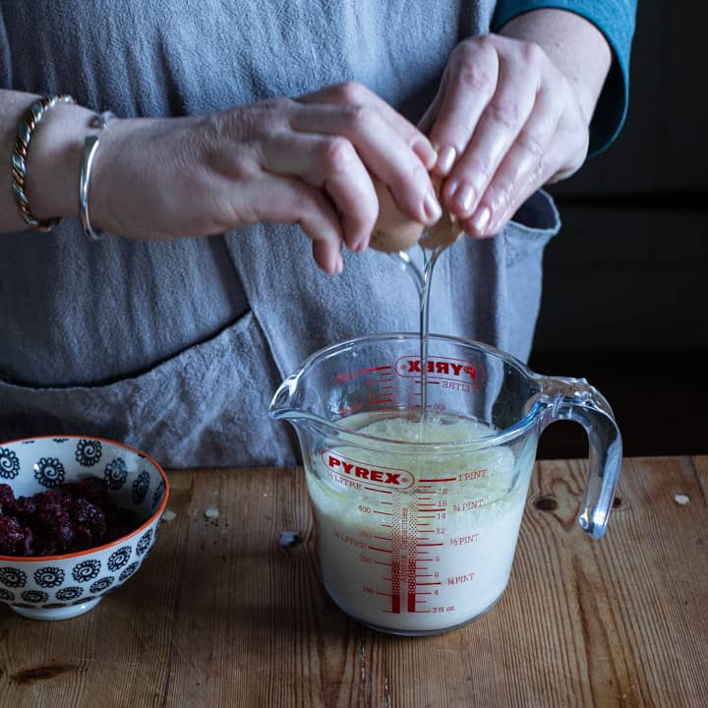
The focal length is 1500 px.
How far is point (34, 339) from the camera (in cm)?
79.6
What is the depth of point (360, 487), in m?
0.648
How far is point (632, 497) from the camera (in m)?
0.748
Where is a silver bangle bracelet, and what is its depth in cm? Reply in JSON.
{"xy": [23, 157], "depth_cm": 67.5}
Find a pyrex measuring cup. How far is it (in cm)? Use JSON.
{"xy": [430, 472], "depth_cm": 64.6}
